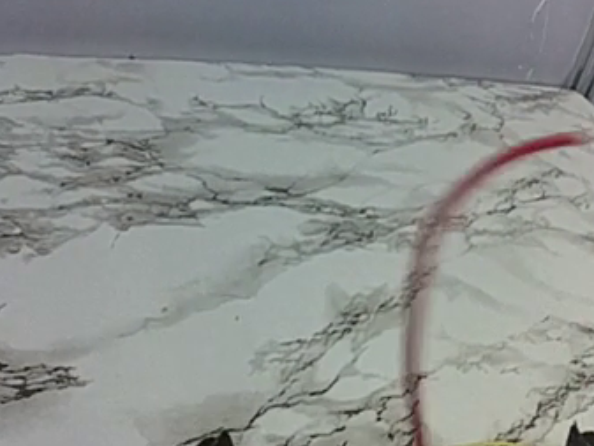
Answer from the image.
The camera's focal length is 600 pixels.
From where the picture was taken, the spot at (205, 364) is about 25 cm away.
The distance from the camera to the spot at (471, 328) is 30 cm.
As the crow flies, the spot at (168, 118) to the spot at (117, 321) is 19 cm.
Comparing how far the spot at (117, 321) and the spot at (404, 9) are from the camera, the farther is the spot at (404, 9).
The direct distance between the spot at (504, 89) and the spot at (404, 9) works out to 14 cm.
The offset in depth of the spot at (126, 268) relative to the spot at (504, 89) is -31 cm.
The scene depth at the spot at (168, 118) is 41 cm.
